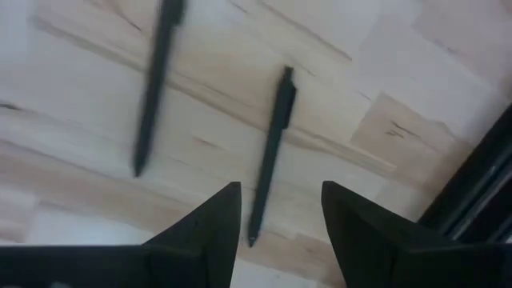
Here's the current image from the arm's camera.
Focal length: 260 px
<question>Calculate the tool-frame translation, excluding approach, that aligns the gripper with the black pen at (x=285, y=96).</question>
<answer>You'd move 0.9 cm to the right and 2.4 cm up.</answer>
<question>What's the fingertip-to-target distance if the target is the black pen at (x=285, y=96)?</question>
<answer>8.7 cm from the fingertips.</answer>
